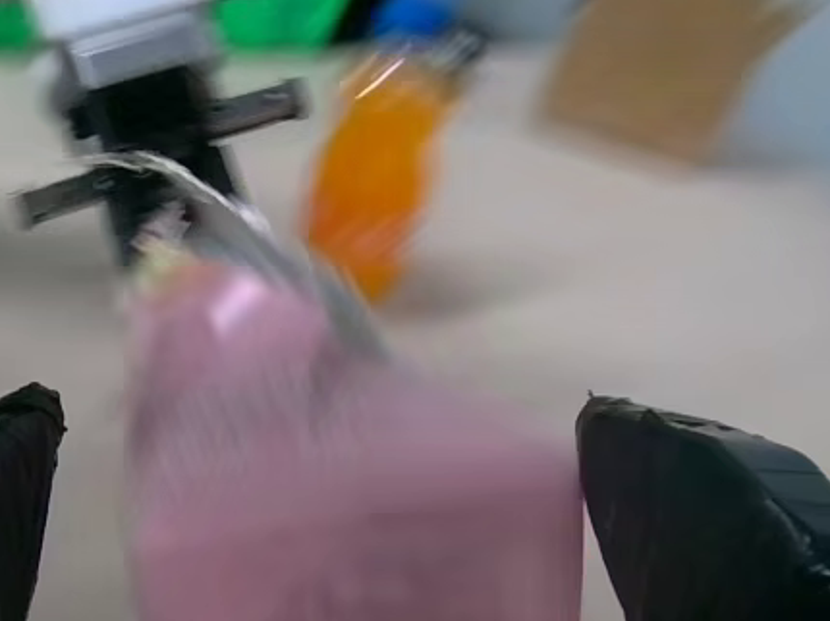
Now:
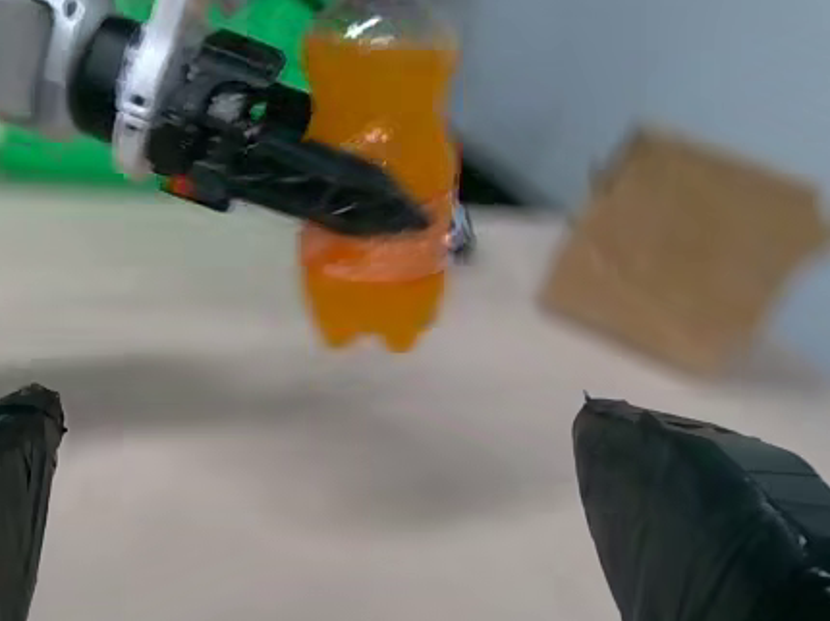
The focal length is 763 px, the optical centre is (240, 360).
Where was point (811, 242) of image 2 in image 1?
[770, 30]
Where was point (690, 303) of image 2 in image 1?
[666, 103]
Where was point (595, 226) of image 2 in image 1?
[578, 43]
